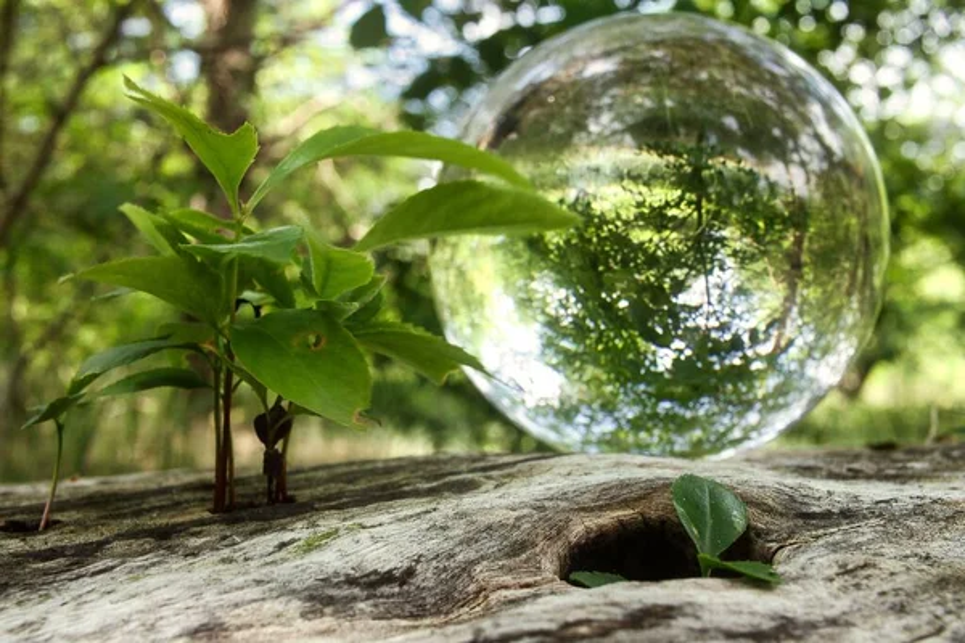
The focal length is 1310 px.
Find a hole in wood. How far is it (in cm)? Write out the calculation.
Location: (648, 552)
Edges: (565, 556), (764, 550)
Apparent size = √((764 − 565)² + (556 − 550)²) = 199 px
Real size ≈ 3.4 cm
Depth = focal length × real size ÷ apparent size = 1310 × 3.4 ÷ 199 = 22.4 cm
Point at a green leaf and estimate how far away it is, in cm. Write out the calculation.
Location: (386, 148)
Edges: (258, 187), (525, 177)
Apparent size = √((525 − 258)² + (187 − 177)²) = 267 px
Real size ≈ 4.7 cm
Depth = focal length × real size ÷ apparent size = 1310 × 4.7 ÷ 267 = 23.1 cm
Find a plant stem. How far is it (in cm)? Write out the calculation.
Location: (229, 434)
Edges: (229, 348), (229, 508)
Apparent size = 508 − 348 = 160 px
Real size ≈ 3.1 cm
Depth = focal length × real size ÷ apparent size = 1310 × 3.1 ÷ 160 = 25.4 cm
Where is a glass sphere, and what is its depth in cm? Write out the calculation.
Location: (669, 241)
Edges: (576, 447), (759, 39)
Apparent size = √((759 − 576)² + (447 − 39)²) = 447 px
Real size ≈ 10.6 cm
Depth = focal length × real size ÷ apparent size = 1310 × 10.6 ÷ 447 = 31.1 cm
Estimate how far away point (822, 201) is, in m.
0.31
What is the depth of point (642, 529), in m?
0.23
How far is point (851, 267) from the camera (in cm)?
31.5
